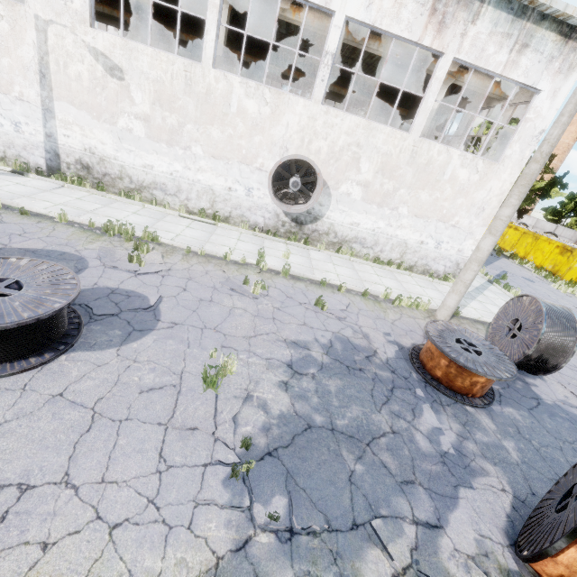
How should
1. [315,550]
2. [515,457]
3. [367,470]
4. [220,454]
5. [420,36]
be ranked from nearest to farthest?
[315,550], [220,454], [367,470], [515,457], [420,36]

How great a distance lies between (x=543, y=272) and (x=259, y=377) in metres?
26.6

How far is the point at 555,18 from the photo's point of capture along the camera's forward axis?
32.1 ft

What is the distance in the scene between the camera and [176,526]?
318cm

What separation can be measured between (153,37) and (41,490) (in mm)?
32205

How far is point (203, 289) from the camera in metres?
7.54

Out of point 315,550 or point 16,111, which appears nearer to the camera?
point 315,550

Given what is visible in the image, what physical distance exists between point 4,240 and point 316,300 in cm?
800

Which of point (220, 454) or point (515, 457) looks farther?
point (515, 457)

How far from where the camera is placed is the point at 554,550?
9.99 feet

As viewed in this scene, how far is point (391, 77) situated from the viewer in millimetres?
21828

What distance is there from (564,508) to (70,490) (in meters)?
6.15

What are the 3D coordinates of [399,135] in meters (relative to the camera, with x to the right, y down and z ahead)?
(4.38, -6.02, 11.36)

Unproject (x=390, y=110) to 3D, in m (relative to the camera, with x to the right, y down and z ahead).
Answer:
(8.54, -14.86, 24.08)

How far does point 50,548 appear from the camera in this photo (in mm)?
2771

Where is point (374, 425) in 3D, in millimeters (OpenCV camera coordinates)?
(1541, 2445, 5164)

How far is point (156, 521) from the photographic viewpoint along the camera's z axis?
3164mm

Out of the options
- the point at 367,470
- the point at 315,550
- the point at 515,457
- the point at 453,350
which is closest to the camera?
the point at 315,550

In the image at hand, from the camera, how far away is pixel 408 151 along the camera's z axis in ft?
38.1

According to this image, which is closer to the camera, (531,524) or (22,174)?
(531,524)

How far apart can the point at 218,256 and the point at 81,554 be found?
7693 mm

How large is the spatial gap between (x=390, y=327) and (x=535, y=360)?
3578 millimetres

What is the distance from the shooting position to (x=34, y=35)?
977 centimetres
